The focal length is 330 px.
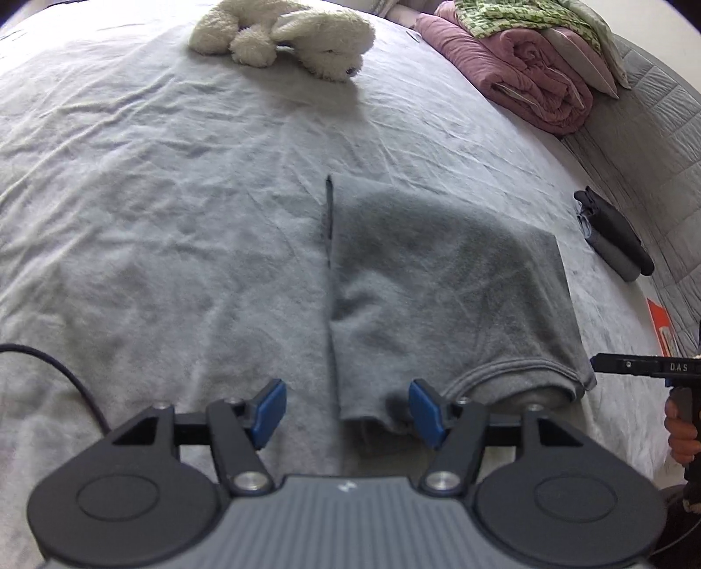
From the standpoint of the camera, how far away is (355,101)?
383mm

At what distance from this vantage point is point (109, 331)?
0.143 meters

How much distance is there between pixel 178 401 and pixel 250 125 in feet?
0.849

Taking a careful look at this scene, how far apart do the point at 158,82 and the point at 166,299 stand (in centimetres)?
28.9

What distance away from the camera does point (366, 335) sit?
0.607ft

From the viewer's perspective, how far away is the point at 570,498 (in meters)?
0.045

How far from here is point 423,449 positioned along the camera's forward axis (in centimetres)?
18.3

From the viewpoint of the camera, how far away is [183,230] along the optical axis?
192 mm

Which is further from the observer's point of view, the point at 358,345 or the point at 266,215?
the point at 266,215

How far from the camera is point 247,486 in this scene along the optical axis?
5.7cm

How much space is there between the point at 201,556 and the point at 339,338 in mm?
149

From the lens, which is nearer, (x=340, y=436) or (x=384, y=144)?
(x=340, y=436)

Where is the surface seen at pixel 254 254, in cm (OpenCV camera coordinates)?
(-5.9, -3.5, 20.5)

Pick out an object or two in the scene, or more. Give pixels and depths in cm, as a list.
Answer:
- dark grey garment (443, 280): 22.1 cm
- white plush dog (288, 37): 32.1 cm
- pale grey bed sheet (153, 197): 19.3 cm

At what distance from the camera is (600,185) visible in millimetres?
795

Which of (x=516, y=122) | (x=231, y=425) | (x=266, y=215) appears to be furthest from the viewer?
(x=516, y=122)

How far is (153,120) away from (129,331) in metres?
0.215

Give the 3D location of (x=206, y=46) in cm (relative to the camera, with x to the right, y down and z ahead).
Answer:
(-19.8, -37.2, 31.9)
